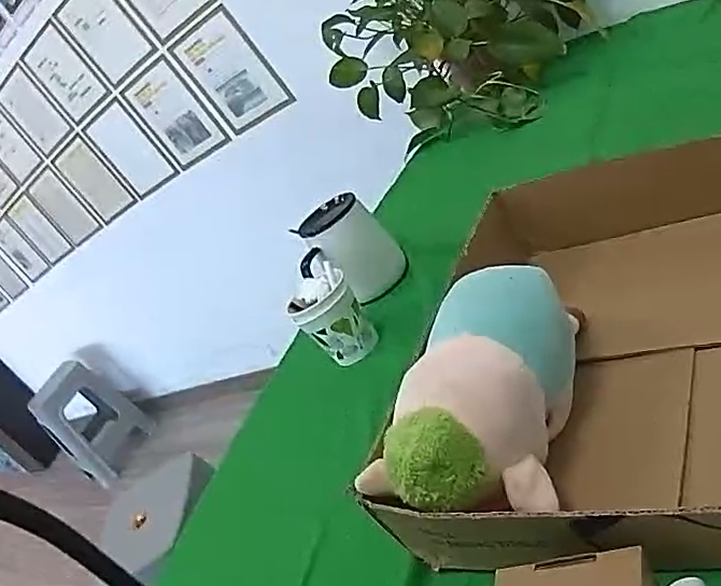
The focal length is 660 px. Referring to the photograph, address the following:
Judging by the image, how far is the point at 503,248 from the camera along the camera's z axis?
60.7 cm

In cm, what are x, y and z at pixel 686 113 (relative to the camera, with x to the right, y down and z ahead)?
(38.6, -23.8, 72.5)

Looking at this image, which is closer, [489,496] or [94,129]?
[489,496]

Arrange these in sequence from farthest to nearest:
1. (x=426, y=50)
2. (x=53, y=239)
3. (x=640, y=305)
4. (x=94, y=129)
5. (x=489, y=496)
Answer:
(x=53, y=239) > (x=94, y=129) > (x=426, y=50) > (x=640, y=305) > (x=489, y=496)

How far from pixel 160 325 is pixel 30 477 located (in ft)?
6.095

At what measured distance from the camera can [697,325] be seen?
0.443 metres

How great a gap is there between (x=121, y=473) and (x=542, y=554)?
2813 millimetres

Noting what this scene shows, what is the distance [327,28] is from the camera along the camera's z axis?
1253mm

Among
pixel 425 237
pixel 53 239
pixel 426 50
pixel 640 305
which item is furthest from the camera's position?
pixel 53 239

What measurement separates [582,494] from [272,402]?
42.1 cm

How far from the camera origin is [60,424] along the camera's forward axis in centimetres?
281.6

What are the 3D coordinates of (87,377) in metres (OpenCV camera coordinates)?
(-1.296, 0.351, 2.948)

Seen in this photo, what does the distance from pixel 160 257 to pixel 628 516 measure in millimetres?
2203

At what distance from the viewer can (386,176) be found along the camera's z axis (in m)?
1.712

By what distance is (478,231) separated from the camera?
0.586 m

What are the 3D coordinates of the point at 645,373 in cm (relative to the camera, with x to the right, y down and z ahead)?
(20.2, 5.1, 43.9)

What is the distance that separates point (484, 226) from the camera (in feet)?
1.949

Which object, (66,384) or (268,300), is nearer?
(268,300)

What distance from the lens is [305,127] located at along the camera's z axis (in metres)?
1.717

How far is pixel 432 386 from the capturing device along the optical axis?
1.286 ft

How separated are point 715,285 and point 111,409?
2951mm

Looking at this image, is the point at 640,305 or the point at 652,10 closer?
the point at 640,305

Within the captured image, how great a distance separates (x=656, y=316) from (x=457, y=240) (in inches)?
13.10
